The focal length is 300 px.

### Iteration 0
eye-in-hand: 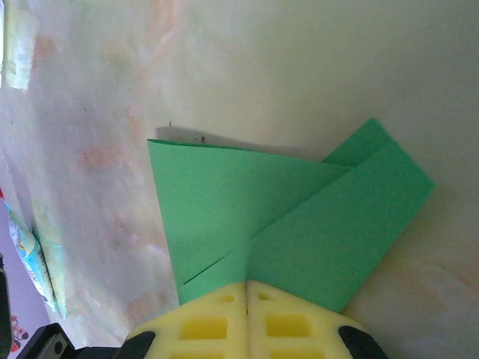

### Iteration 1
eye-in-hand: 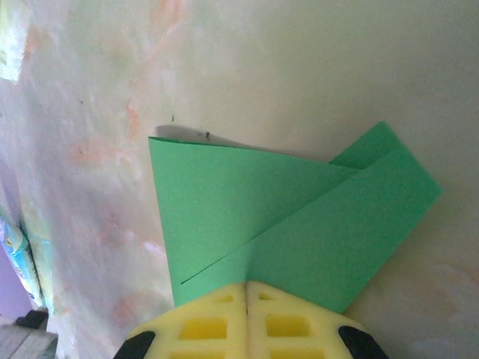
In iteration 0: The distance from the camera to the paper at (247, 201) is 8 centimetres.
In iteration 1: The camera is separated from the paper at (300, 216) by 7 centimetres.
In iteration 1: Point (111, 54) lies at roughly 11 centimetres from the camera.
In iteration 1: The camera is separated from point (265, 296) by 8 centimetres.
